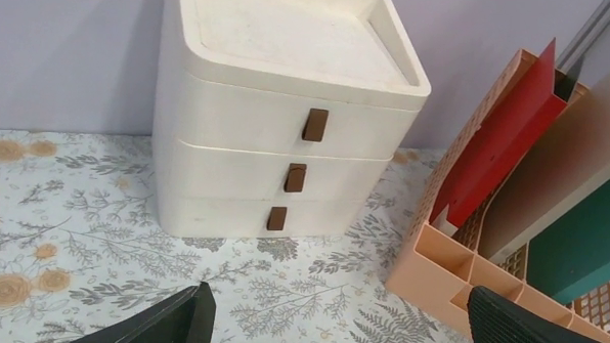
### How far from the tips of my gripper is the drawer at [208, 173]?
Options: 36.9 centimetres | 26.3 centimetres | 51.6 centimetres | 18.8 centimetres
36.9 centimetres

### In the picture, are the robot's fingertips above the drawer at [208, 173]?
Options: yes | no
no

